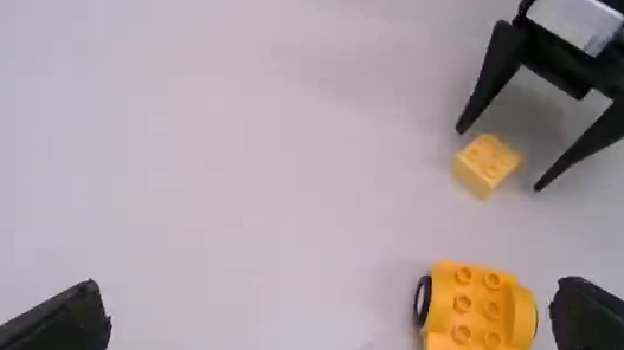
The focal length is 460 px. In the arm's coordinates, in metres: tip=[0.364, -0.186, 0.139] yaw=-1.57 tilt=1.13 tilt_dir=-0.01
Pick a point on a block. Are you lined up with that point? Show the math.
Block: at (486, 162)
Going straight down, the gripper lands: below the picture
Error right in the picture ≈ 0.107 m
Error up in the picture ≈ 0.147 m
Picture right, in the arm's axes = (cos(yaw), sin(yaw)) = (cos(-1.57), sin(-1.57)) = (0.001, -1.000)
Picture up, in the arm's axes = (-sin(yaw), cos(yaw)) = (1.000, 0.001)
Move = error right × picture right + error up × picture up = 0.107 × (0.001, -1.000) + 0.147 × (1.000, 0.001) = (0.147, -0.107) m
New position = tip + move = (0.364, -0.186) + (0.147, -0.107) = (0.511, -0.293) m
Distance to move = √(0.147² + (-0.107)²) = 0.182 m
Lined up (within 0.02 m)? 0.182 ≥ 0.02, so no
